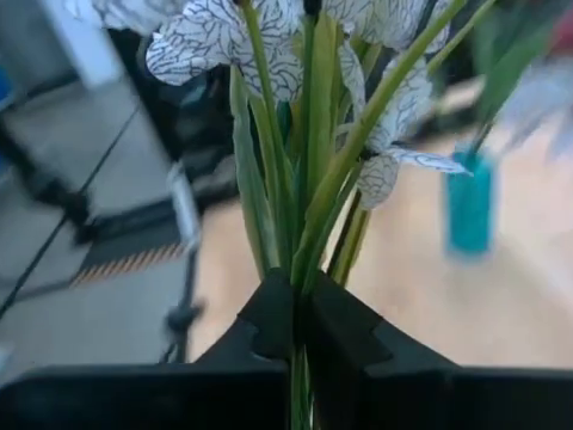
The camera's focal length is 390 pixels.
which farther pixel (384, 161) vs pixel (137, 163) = pixel (137, 163)
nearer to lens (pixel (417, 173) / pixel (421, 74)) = pixel (421, 74)
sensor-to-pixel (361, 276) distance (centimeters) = 51.1
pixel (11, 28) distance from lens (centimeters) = 398.7
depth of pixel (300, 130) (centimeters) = 10.8
